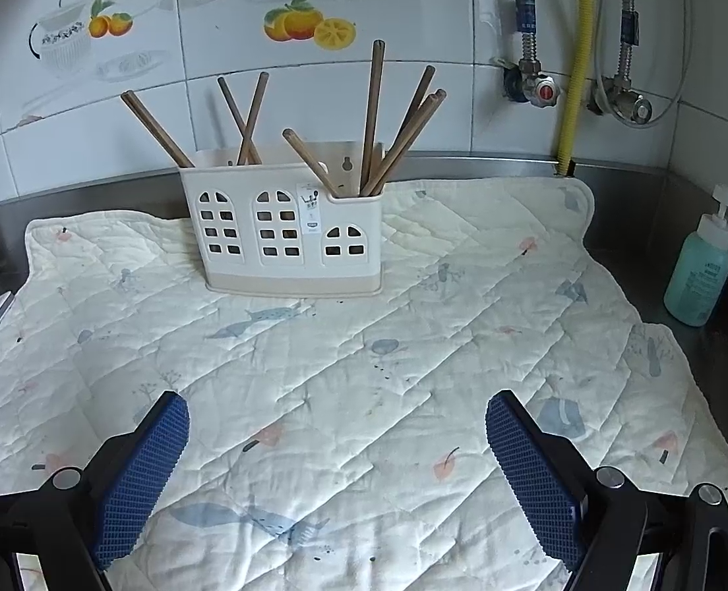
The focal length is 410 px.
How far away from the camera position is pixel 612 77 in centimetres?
37.8

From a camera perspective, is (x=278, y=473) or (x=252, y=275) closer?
(x=278, y=473)

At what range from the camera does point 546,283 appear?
421 mm

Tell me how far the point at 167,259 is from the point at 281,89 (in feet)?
0.829

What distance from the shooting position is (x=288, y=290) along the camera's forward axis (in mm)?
411

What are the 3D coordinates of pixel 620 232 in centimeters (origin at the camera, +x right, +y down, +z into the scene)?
(36.4, -8.5, 48.7)

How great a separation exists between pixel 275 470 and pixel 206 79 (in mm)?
409

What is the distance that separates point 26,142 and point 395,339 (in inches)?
22.44

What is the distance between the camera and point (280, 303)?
0.402 m

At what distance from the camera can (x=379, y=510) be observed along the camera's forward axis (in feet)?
0.736

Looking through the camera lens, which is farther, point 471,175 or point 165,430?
point 471,175

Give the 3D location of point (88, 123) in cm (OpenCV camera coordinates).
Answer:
(-35.3, -22.3, 40.1)

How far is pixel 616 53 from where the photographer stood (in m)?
0.357

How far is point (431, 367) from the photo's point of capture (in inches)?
12.86

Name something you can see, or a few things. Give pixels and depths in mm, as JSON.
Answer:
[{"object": "utensil holder", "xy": [283, 240], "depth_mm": 377}]

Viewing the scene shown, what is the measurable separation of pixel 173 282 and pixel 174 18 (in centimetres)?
31.4

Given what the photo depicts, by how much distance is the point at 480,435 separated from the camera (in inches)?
10.55

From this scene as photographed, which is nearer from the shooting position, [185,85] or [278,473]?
[278,473]
